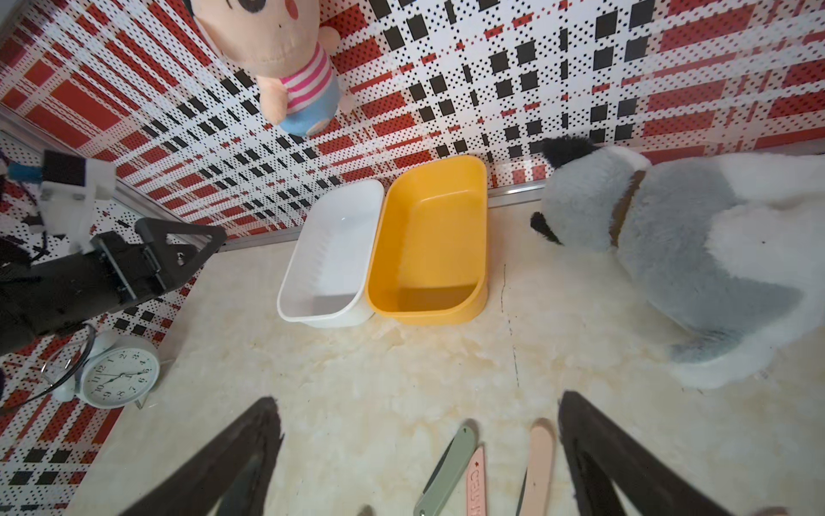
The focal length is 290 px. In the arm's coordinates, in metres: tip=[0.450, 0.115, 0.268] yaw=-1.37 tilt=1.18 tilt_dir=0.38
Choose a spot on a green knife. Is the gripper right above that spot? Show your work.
Green knife: at (459, 450)
Where the gripper would land: (518, 475)
Error right in the image ~ -0.054 m
Error up in the image ~ 0.021 m
Image right, in the arm's axes = (cos(yaw), sin(yaw)) = (cos(-1.37), sin(-1.37)) = (0.199, -0.980)
Image up, in the arm's axes = (-sin(yaw), cos(yaw)) = (0.980, 0.199)
Move = error right * image right + error up * image up = -0.054 * (0.199, -0.980) + 0.021 * (0.980, 0.199) = (0.010, 0.057) m
Target = tip + move = (0.450, 0.115) + (0.010, 0.057) = (0.460, 0.172) m
Length of the move = sqrt(0.010**2 + 0.057**2) = 0.058 m
Lined up (within 0.02 m)? 0.058 >= 0.02, so no
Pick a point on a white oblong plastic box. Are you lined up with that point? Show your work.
White oblong plastic box: at (322, 299)
Where the gripper would land: (518, 475)
Error right in the image ~ -0.284 m
Error up in the image ~ 0.241 m
Image right, in the arm's axes = (cos(yaw), sin(yaw)) = (cos(-1.37), sin(-1.37)) = (0.199, -0.980)
Image up, in the arm's axes = (-sin(yaw), cos(yaw)) = (0.980, 0.199)
Move = error right * image right + error up * image up = -0.284 * (0.199, -0.980) + 0.241 * (0.980, 0.199) = (0.180, 0.326) m
Target = tip + move = (0.450, 0.115) + (0.180, 0.326) = (0.630, 0.441) m
Length of the move = sqrt(0.180**2 + 0.326**2) = 0.372 m
Lined up (within 0.02 m)? 0.372 >= 0.02, so no
